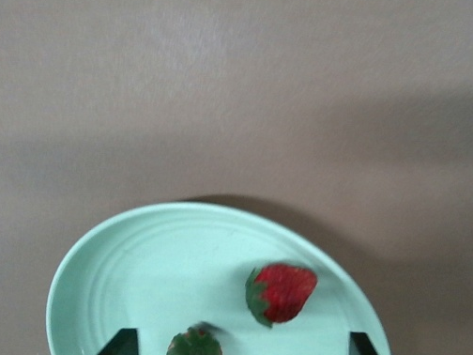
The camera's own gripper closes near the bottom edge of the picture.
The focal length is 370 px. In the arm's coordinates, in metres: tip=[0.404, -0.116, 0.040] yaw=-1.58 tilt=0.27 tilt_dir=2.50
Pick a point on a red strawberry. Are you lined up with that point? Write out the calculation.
Red strawberry: at (279, 288)
Spot straight below the gripper: (253, 325)
Gap right in the image ≈ 0.013 m
Gap up in the image ≈ 0.021 m
Image right, in the arm's axes = (cos(yaw), sin(yaw)) = (cos(-1.58), sin(-1.58)) = (-0.009, -1.000)
Image up, in the arm's axes = (-sin(yaw), cos(yaw)) = (1.000, -0.009)
Move = gap right × image right + gap up × image up = 0.013 × (-0.009, -1.000) + 0.021 × (1.000, -0.009) = (0.021, -0.013) m
Target = tip + move = (0.404, -0.116) + (0.021, -0.013) = (0.425, -0.129) m
Distance to move = √(0.021² + (-0.013)²) = 0.025 m
Lined up (within 0.02 m)? 0.025 ≥ 0.02, so no
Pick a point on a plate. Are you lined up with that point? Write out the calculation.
Plate: at (162, 268)
Spot straight below the gripper: (253, 325)
Gap right in the image ≈ -0.057 m
Gap up in the image ≈ 0.017 m
Image right, in the arm's axes = (cos(yaw), sin(yaw)) = (cos(-1.58), sin(-1.58)) = (-0.009, -1.000)
Image up, in the arm's axes = (-sin(yaw), cos(yaw)) = (1.000, -0.009)
Move = gap right × image right + gap up × image up = -0.057 × (-0.009, -1.000) + 0.017 × (1.000, -0.009) = (0.018, 0.057) m
Target = tip + move = (0.404, -0.116) + (0.018, 0.057) = (0.422, -0.059) m
Distance to move = √(0.018² + 0.057²) = 0.060 m
Lined up (within 0.02 m)? 0.060 ≥ 0.02, so no
